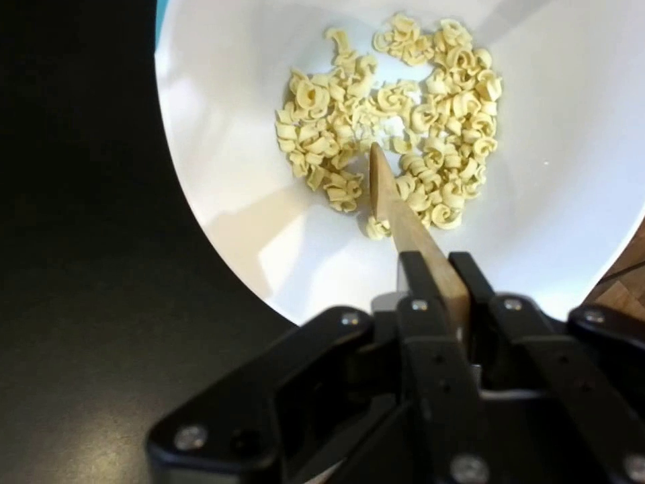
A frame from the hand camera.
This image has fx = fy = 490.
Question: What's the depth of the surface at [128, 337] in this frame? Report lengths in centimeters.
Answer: 46.9 cm.

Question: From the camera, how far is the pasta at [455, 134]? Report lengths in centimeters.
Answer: 37.5 cm.

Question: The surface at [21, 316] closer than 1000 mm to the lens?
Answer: Yes.

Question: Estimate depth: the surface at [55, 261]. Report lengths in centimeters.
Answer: 45.3 cm.

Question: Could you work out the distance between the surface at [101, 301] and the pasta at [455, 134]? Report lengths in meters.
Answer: 0.344 m.

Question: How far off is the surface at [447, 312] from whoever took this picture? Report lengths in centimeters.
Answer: 13.2 cm.

